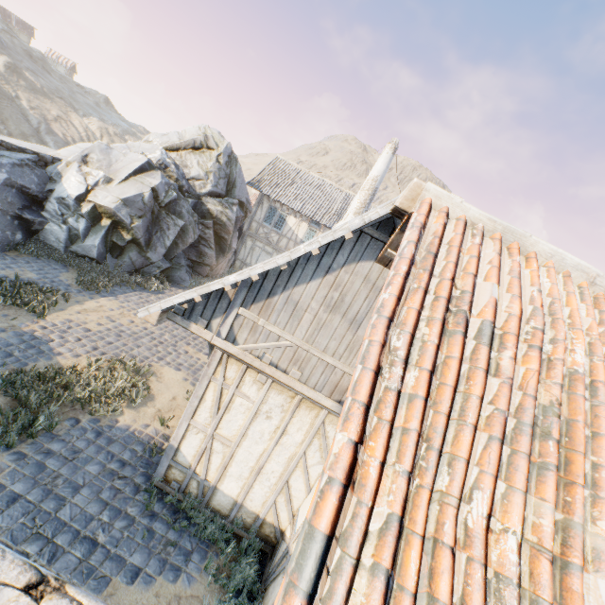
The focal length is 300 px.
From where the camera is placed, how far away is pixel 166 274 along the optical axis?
14.1 meters

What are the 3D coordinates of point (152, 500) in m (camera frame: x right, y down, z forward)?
(-2.41, 3.19, 4.87)

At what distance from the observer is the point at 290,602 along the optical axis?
129 centimetres

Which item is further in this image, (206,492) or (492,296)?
(206,492)

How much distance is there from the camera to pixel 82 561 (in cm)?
398

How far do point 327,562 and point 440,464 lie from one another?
828 millimetres

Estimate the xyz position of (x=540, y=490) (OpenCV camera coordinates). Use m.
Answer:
(1.42, 1.12, 1.80)

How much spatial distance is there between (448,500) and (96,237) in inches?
545

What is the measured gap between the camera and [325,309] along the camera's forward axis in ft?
13.8

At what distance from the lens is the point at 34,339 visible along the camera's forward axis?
23.0 feet

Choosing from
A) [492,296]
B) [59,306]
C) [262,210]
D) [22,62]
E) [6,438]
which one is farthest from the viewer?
[22,62]

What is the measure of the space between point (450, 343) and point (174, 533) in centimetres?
526

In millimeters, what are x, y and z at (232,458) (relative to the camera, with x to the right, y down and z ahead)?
(-1175, 2594, 5047)

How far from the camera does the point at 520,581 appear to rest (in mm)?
1551

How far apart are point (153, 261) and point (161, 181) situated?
11.5 feet

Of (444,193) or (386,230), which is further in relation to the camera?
(386,230)

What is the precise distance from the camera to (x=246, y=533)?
520 centimetres

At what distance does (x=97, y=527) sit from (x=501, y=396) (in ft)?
18.2

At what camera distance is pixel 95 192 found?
11938mm

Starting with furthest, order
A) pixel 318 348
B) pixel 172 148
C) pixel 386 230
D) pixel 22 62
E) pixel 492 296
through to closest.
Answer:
pixel 22 62 > pixel 172 148 > pixel 318 348 > pixel 386 230 > pixel 492 296

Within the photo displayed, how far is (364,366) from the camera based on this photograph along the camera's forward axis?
1932 mm

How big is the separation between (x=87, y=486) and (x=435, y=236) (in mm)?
6153

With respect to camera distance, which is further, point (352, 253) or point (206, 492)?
point (206, 492)
